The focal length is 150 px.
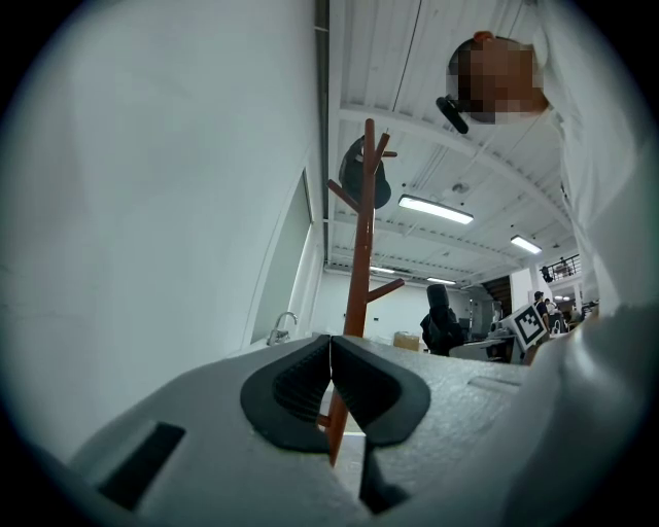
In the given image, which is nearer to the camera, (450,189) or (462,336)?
(462,336)

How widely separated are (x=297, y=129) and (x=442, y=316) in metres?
1.177

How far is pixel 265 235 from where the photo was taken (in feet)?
2.537

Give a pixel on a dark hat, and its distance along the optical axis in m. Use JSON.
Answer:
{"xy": [381, 191], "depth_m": 0.336}

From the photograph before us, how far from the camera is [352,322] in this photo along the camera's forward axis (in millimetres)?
240

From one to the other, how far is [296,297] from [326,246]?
2.008 meters

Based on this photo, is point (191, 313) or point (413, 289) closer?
point (191, 313)

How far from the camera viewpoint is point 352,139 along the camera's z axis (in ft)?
4.756

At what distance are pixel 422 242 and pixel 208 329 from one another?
376.0cm

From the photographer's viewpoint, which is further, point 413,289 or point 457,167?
point 413,289

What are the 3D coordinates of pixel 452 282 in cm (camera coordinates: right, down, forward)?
(404.1, 66.4, 432.8)

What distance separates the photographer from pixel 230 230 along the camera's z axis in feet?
1.609

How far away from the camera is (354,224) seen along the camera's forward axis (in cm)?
283.5

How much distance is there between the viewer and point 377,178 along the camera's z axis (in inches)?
14.36

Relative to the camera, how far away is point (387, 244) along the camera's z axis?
11.820 feet

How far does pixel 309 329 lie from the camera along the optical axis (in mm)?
3914

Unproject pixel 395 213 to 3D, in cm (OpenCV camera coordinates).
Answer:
(115.4, -85.7, 253.0)

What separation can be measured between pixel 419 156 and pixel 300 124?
1415 millimetres
